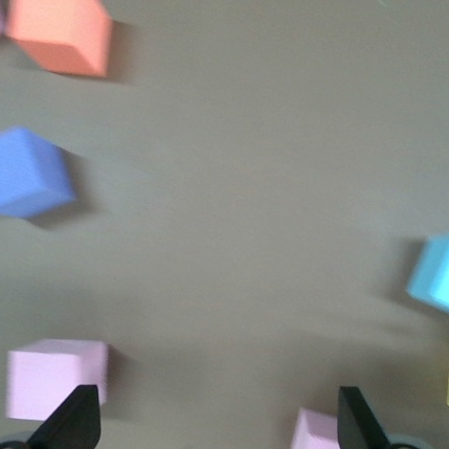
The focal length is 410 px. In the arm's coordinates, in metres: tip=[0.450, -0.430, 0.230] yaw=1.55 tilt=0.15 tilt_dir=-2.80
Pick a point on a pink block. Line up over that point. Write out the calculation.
Pink block: pixel (46, 368)
Where the gripper would land: (247, 332)
Gap right in the picture ≈ -0.173 m
Gap up in the picture ≈ -0.023 m
Picture right, in the arm's axes = (cos(yaw), sin(yaw)) = (cos(1.55), sin(1.55)) = (0.021, 1.000)
Picture up, in the arm's axes = (-sin(yaw), cos(yaw)) = (-1.000, 0.021)
Move = gap right × picture right + gap up × picture up = -0.173 × (0.021, 1.000) + (-0.023) × (-1.000, 0.021) = (0.019, -0.173) m
Goal = tip + move = (0.450, -0.430) + (0.019, -0.173) = (0.469, -0.603) m
Distance to move = √(0.019² + (-0.173)²) = 0.174 m
Lined up already (within 0.02 m)? 0.174 ≥ 0.02, so no
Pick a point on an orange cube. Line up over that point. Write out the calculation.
Orange cube: pixel (63, 34)
Where the gripper would land: (247, 332)
Gap right in the picture ≈ -0.157 m
Gap up in the picture ≈ 0.273 m
Picture right, in the arm's axes = (cos(yaw), sin(yaw)) = (cos(1.55), sin(1.55)) = (0.021, 1.000)
Picture up, in the arm's axes = (-sin(yaw), cos(yaw)) = (-1.000, 0.021)
Move = gap right × picture right + gap up × picture up = -0.157 × (0.021, 1.000) + 0.273 × (-1.000, 0.021) = (-0.276, -0.151) m
Goal = tip + move = (0.450, -0.430) + (-0.276, -0.151) = (0.174, -0.581) m
Distance to move = √((-0.276)² + (-0.151)²) = 0.315 m
Lined up already (within 0.02 m)? 0.315 ≥ 0.02, so no
